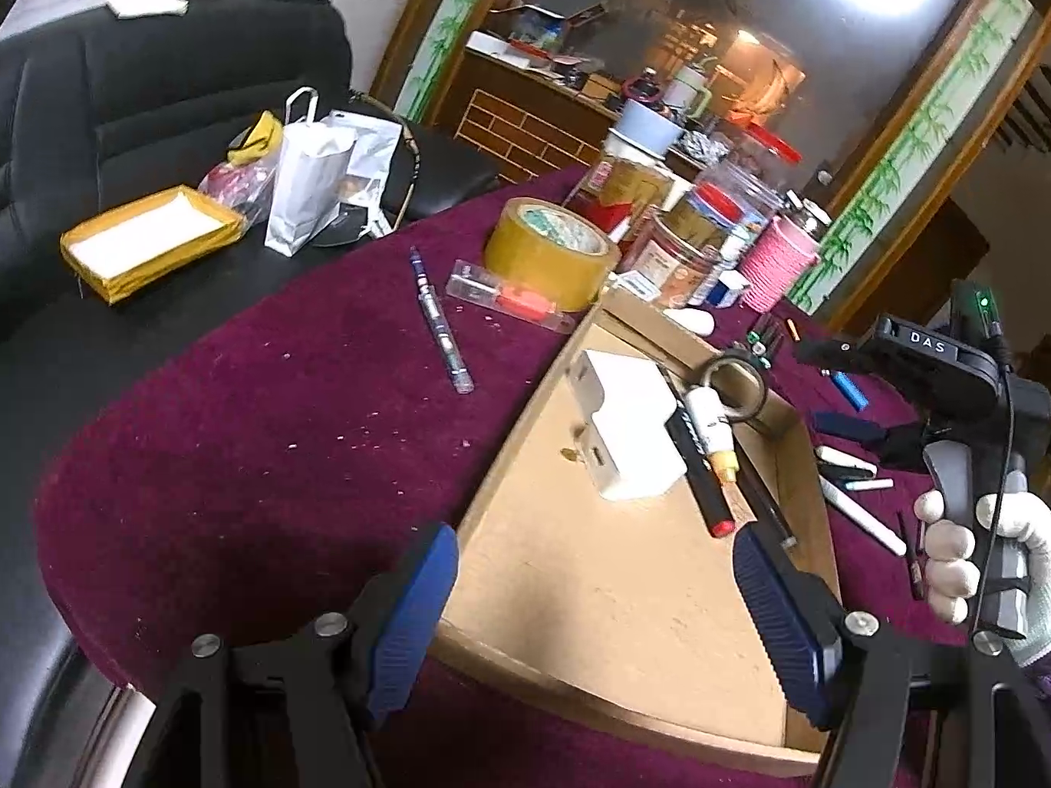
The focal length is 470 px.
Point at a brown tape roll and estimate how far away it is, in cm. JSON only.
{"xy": [541, 246], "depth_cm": 33.7}
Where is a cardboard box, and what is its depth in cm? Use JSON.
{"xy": [605, 614], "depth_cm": 20.1}
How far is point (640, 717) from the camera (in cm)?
13.5
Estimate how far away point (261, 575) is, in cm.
13.3
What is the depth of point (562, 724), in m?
0.153
